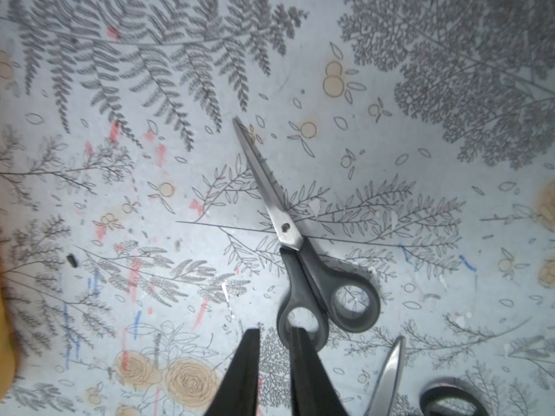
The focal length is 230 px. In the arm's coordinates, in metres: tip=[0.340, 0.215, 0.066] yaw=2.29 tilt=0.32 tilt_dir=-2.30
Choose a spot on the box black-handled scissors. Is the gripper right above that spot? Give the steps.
Box black-handled scissors: pixel (315, 280)
Where the gripper would land: (279, 282)
Error right in the picture ≈ 0.022 m
Error up in the picture ≈ 0.005 m
Picture right, in the arm's axes = (cos(yaw), sin(yaw)) = (cos(2.29), sin(2.29)) = (-0.659, 0.752)
Picture up, in the arm's axes = (-sin(yaw), cos(yaw)) = (-0.752, -0.659)
Move = error right × picture right + error up × picture up = 0.022 × (-0.659, 0.752) + 0.005 × (-0.752, -0.659) = (-0.018, 0.013) m
Goal = tip + move = (0.340, 0.215) + (-0.018, 0.013) = (0.322, 0.228) m
Length of the move = √((-0.018)² + 0.013²) = 0.022 m
Lined up (within 0.02 m)? 0.022 ≥ 0.02, so no
